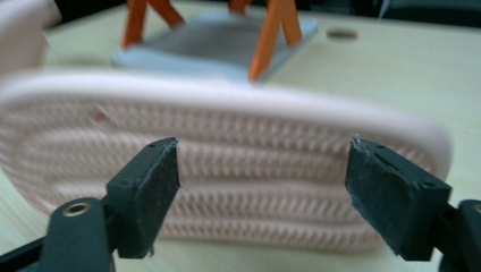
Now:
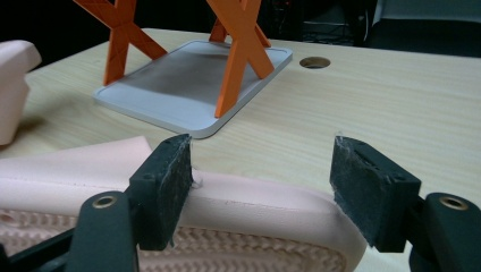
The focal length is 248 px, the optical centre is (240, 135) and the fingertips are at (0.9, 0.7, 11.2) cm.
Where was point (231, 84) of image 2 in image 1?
[266, 46]
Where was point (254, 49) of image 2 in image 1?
[289, 12]
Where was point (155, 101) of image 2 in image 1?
[181, 65]
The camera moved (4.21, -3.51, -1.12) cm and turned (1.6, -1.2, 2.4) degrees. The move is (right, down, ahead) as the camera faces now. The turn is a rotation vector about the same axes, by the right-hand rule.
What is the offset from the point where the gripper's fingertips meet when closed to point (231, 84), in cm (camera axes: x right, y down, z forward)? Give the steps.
Same point in image 1: (266, 46)
Lens distortion: small
Corrected for the turn = (266, 46) rotated by (-1.6, 1.2, -2.4) degrees = (267, 52)
Parallax in x = 267 − 231 = 36 px
Pixels from centre = 267 − 240 = 27 px
Depth = (focal length × move right − pixels from centre × move ahead) ÷ parallax = (248 × 4.21 − 27 × (-1.12)) ÷ 36 = (1044.08 − (-30.24)) ÷ 36 = 1074.32 ÷ 36 = 29.8 cm
Right of the camera = (x − centre x) × depth ÷ focal length = (231 − 240) × 29.8 ÷ 248 = -1.1 cm
Down from the camera = (y − centre y) × depth ÷ focal length = (84 − 135) × 29.8 ÷ 248 = -6.1 cm
From the fingertips = (right, down, depth) − fingertips = (-1.1, -6.1, 29.8) − (0.9, 0.7, 11.2) = (-2.0, -6.8, 18.6) cm
Between the fingers? no
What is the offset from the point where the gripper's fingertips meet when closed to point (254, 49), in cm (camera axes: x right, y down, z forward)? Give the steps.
Same point in image 1: (289, 12)
Lens distortion: small
Corrected for the turn = (289, 12) rotated by (-1.6, 1.2, -2.4) degrees = (289, 18)
Parallax in x = 289 − 254 = 35 px
Pixels from centre = 289 − 240 = 49 px
Depth = (focal length × move right − pixels from centre × move ahead) ÷ parallax = (248 × 4.21 − 49 × (-1.12)) ÷ 35 = (1044.08 − (-54.88)) ÷ 35 = 1098.96 ÷ 35 = 31.4 cm
Right of the camera = (x − centre x) × depth ÷ focal length = (254 − 240) × 31.4 ÷ 248 = 1.8 cm
Down from the camera = (y − centre y) × depth ÷ focal length = (49 − 135) × 31.4 ÷ 248 = -10.9 cm
From the fingertips = (right, down, depth) − fingertips = (1.8, -10.9, 31.4) − (0.9, 0.7, 11.2) = (0.9, -11.6, 20.2) cm
Between the fingers? no
